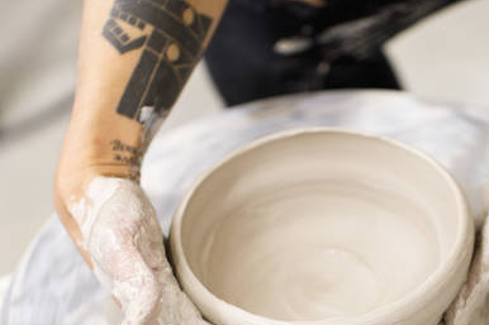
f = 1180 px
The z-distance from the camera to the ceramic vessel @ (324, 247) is 752 mm.
